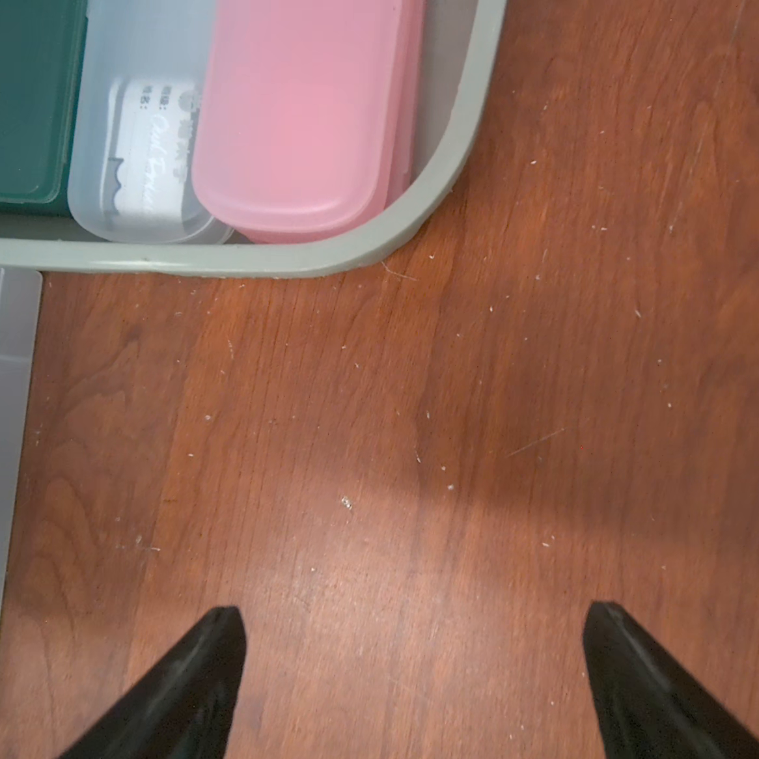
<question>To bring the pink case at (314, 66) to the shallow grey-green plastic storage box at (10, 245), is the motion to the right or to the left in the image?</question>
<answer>left</answer>
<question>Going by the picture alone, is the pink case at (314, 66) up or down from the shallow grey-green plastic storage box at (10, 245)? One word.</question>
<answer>up</answer>
